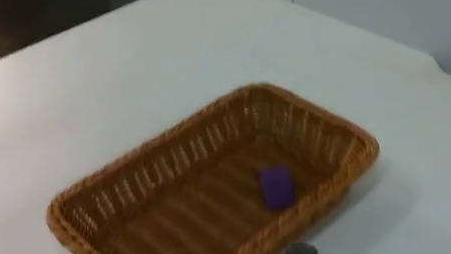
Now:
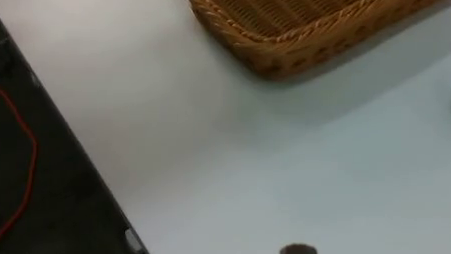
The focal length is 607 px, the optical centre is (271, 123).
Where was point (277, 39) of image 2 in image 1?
out of view
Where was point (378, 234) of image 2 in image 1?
out of view
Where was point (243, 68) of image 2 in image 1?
out of view
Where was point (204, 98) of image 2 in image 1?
out of view
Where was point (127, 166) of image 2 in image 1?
out of view
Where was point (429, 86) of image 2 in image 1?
out of view
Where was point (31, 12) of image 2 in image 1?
out of view
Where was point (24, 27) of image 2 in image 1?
out of view
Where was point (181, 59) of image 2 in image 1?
out of view
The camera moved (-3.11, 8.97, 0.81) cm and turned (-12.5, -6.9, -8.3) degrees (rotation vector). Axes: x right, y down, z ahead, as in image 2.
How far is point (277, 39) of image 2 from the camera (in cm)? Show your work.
Same point in image 1: out of view, so can't triangulate
Estimated depth: about 49.0 cm
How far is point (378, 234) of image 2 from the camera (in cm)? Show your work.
Same point in image 1: out of view, so can't triangulate
Estimated depth: about 44.2 cm
